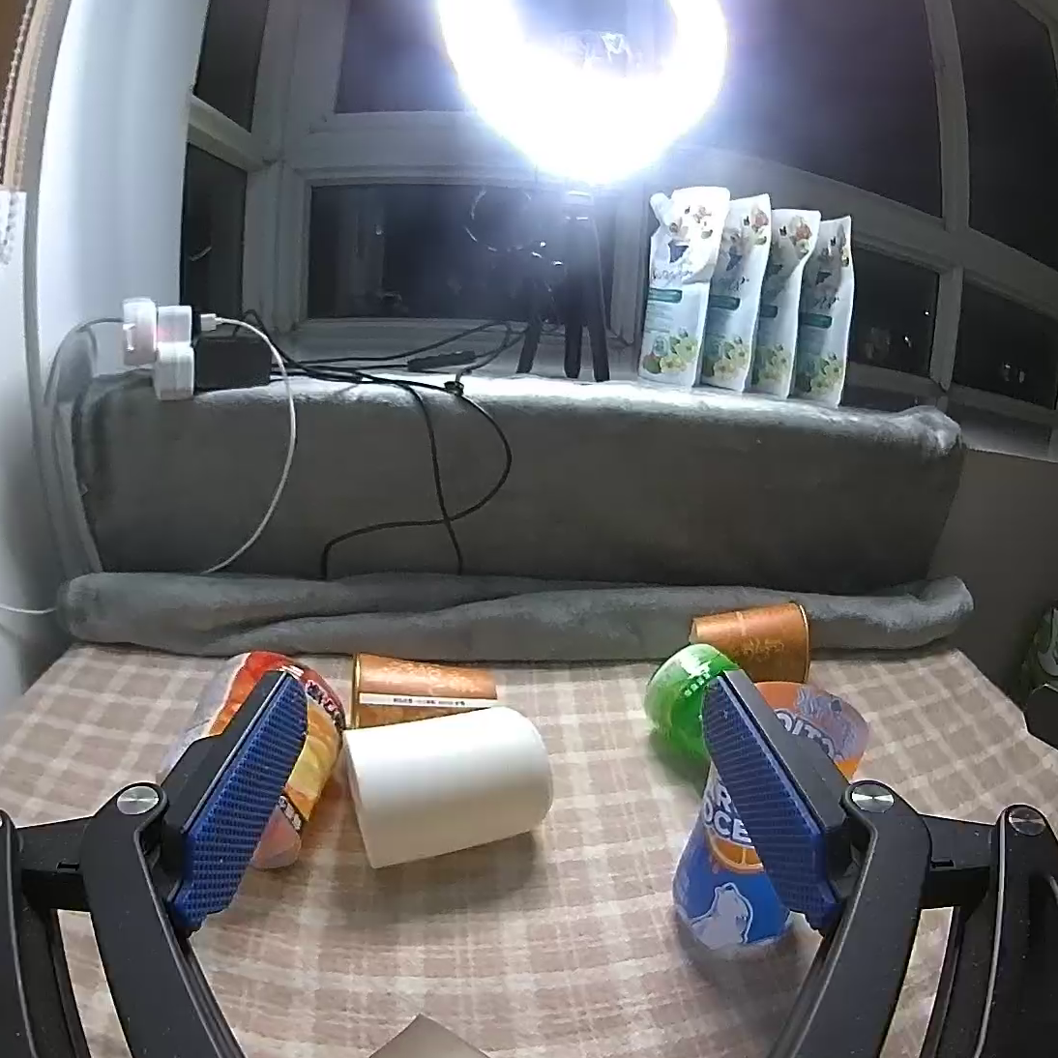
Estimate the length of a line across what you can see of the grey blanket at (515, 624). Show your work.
True span ≈ 6.5 cm
Endpoints: (515, 662), (516, 578)
Span in pixels = √((516 − 515)² + (662 − 578)²) = 84 px
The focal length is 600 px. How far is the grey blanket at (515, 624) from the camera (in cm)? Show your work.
Depth = focal length × true span / span in pixels = 600 × 6.5 / 84 = 46.4 cm
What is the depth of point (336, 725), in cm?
29.2
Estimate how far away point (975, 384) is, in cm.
121.1
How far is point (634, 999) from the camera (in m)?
0.191
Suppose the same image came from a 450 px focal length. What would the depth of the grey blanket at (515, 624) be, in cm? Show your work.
Depth = focal length × true span / span in pixels = 450 × 6.5 / 84 = 34.8 cm
